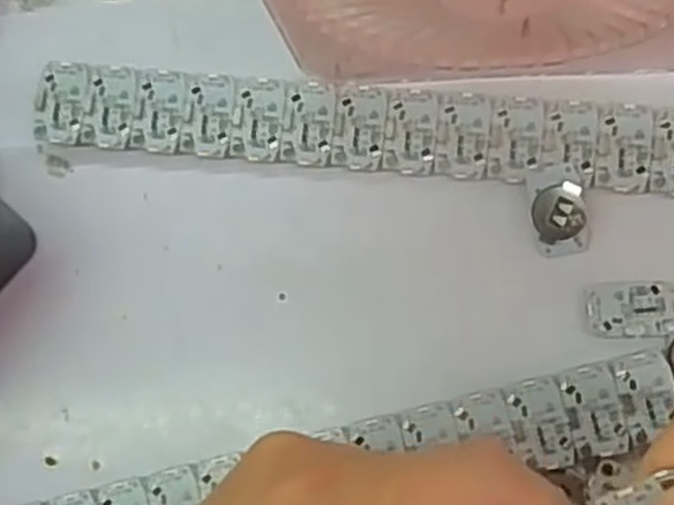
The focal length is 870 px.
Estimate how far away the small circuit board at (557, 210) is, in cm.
29.5
